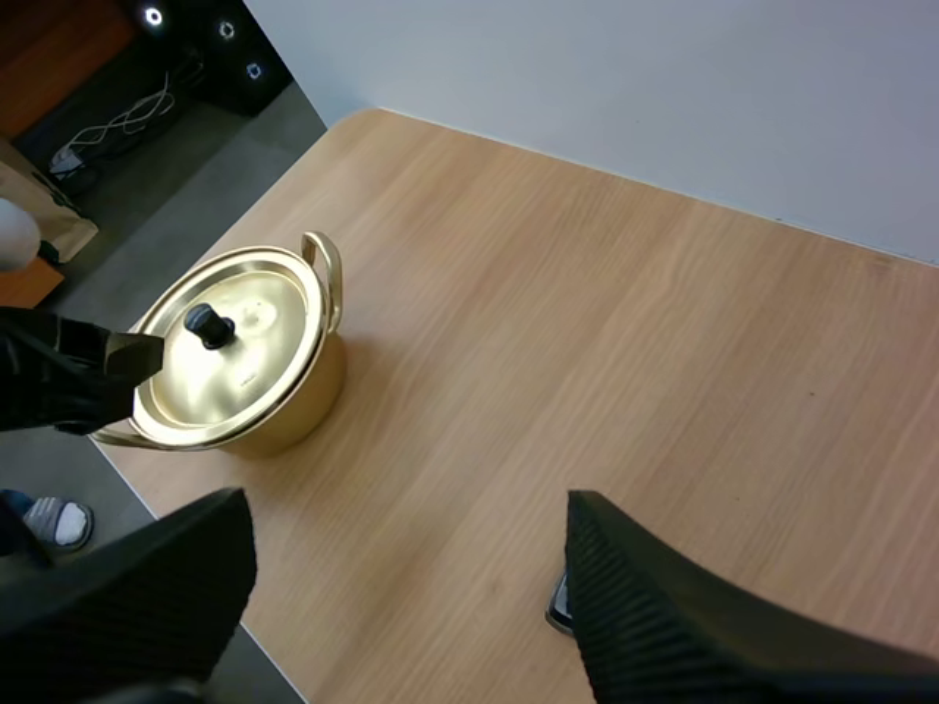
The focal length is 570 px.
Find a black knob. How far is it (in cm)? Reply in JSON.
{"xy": [213, 329], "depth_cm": 39.9}
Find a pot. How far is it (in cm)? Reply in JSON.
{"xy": [253, 374], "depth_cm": 39.3}
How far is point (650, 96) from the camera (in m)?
0.40
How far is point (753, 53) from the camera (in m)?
0.33
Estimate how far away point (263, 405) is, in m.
0.38
